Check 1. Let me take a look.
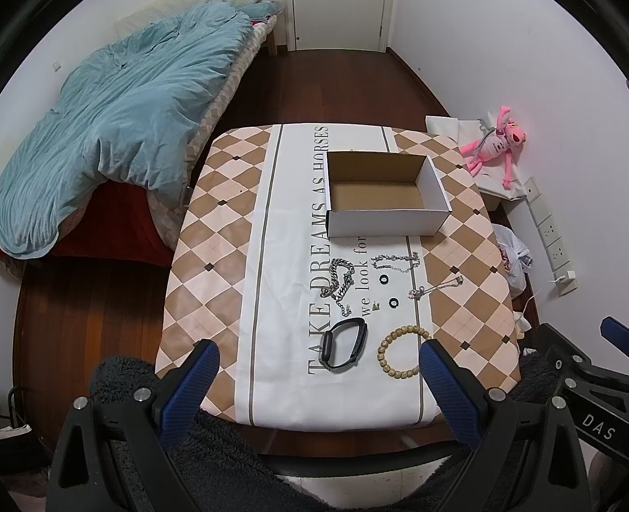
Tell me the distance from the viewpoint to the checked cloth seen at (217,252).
I'd say 376 mm.
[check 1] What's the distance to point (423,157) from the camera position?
Roughly 377 mm.
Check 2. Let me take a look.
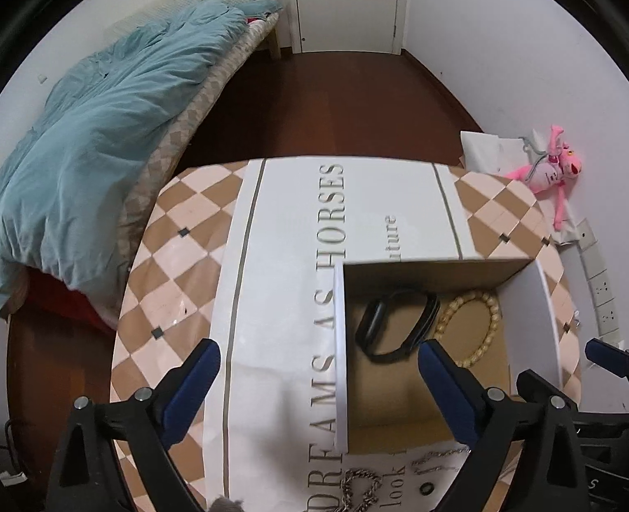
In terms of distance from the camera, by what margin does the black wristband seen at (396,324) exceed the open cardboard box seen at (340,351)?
It's 71 mm farther away.
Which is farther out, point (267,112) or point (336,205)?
point (267,112)
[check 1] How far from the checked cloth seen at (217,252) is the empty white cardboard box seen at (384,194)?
That's roughly 294 mm.
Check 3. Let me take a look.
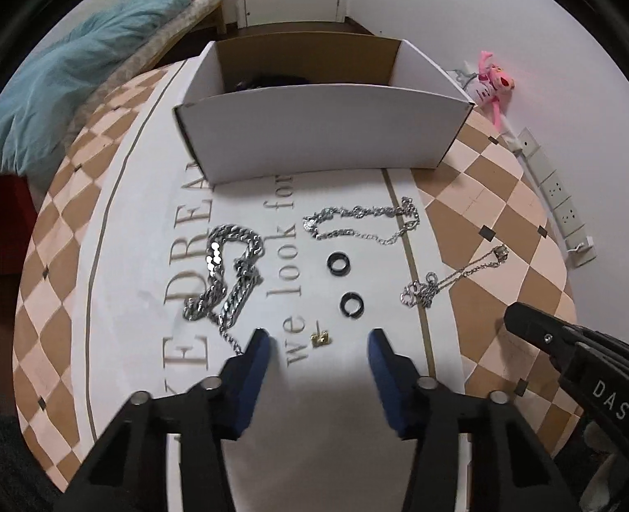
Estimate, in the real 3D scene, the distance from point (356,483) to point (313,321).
I'd say 99 mm.
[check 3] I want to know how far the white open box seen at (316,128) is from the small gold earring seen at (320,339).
About 119 mm, straight-line.
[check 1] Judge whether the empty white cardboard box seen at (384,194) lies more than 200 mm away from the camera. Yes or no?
Yes.
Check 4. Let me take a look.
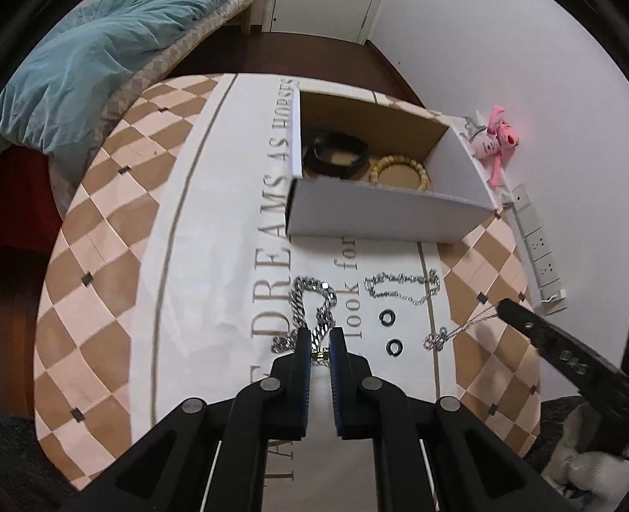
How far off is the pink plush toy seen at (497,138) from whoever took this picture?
About 634 mm.
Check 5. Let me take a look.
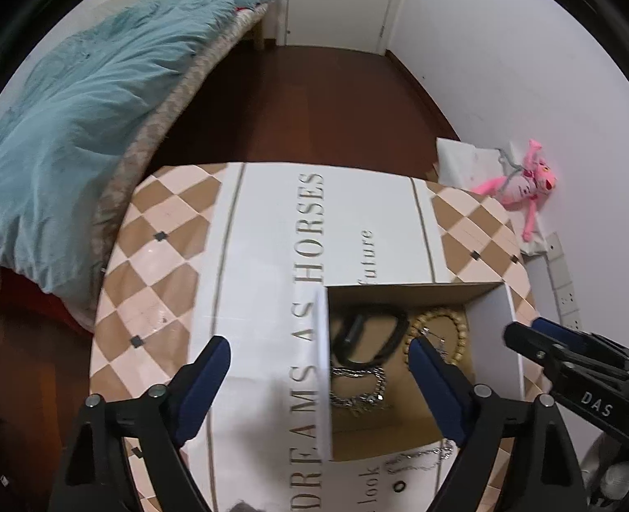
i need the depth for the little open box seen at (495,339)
About 189 mm from the camera.
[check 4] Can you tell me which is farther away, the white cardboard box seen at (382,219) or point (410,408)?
The white cardboard box seen at (382,219) is further.
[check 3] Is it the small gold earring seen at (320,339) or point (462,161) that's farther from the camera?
Point (462,161) is farther.
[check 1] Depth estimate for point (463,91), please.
Around 952 mm.
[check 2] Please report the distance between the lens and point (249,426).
173 mm from the camera.
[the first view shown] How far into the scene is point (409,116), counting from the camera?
Close to 1277 mm.
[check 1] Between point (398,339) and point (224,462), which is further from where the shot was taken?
Probably point (398,339).
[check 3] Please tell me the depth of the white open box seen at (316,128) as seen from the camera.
136 mm, roughly.
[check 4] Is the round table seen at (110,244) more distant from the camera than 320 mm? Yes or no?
No.
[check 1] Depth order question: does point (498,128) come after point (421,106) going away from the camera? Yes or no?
No.
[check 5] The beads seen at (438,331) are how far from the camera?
The camera is 232 mm from the beads seen at (438,331).
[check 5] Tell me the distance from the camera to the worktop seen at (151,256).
239 mm, roughly.
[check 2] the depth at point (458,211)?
It's 264 mm away.
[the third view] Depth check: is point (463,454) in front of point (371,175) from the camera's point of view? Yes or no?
Yes.
